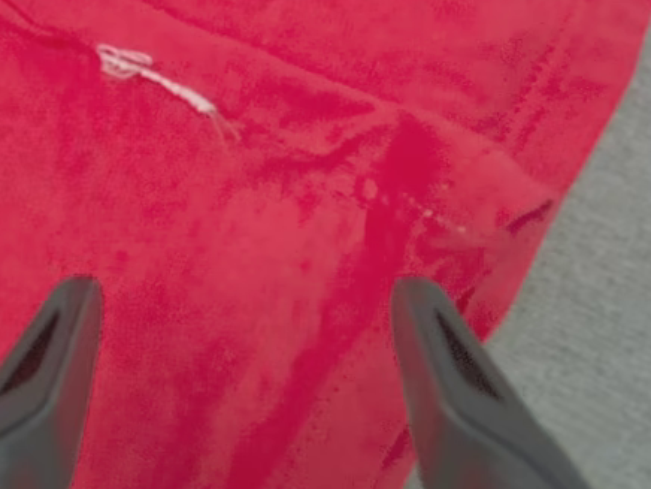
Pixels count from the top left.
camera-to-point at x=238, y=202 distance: 5.7 inches
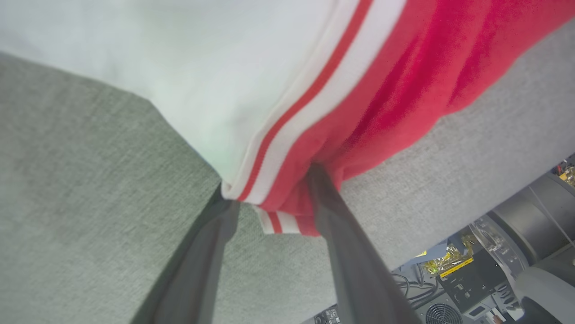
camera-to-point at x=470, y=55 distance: 3.2 inches
